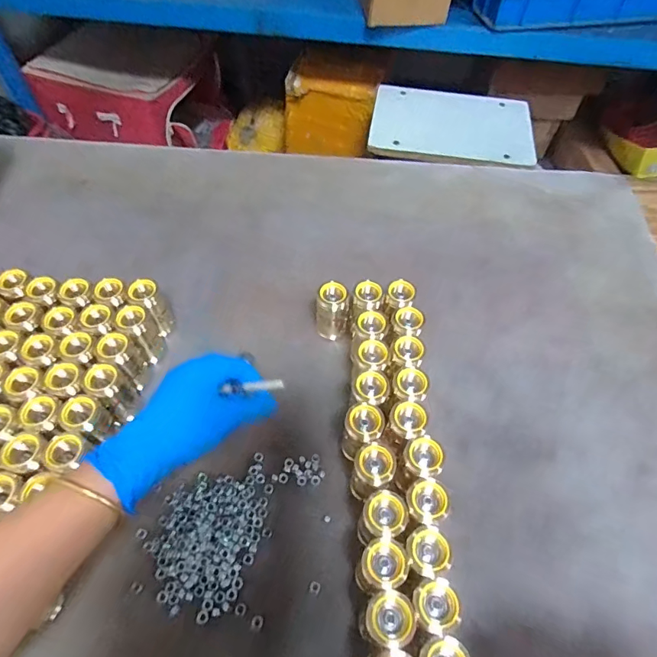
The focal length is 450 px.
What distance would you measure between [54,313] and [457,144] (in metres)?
0.800

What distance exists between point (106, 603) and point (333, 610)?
0.553 feet

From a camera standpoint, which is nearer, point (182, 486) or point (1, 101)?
point (182, 486)

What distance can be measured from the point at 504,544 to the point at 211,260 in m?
0.414

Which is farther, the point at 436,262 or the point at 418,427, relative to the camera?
the point at 436,262

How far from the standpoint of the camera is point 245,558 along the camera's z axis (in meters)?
0.353

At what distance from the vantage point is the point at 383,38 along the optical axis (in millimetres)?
1053

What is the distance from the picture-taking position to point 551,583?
0.353 metres

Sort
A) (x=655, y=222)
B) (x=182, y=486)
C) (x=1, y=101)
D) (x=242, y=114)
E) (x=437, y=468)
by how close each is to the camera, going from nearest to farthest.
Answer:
1. (x=437, y=468)
2. (x=182, y=486)
3. (x=655, y=222)
4. (x=1, y=101)
5. (x=242, y=114)

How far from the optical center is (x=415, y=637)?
0.945 feet

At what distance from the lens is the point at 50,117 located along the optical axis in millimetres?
1299

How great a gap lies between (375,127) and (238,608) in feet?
2.899

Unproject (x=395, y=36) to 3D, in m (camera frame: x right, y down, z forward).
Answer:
(0.155, -0.680, 1.048)

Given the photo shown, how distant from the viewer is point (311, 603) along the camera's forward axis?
1.115ft

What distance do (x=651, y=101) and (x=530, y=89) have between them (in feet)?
1.180

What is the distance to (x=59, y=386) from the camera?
1.231 ft

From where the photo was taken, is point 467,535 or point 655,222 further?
point 655,222

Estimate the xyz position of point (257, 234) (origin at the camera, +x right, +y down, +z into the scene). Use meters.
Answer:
(-0.086, -0.115, 0.551)

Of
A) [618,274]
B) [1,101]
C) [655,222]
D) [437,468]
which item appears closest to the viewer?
[437,468]

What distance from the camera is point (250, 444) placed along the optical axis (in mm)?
402

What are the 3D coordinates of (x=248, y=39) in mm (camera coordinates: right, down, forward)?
(-251, -908, 1414)

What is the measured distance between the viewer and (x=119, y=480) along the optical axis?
11.23 inches

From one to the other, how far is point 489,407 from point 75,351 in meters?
0.383
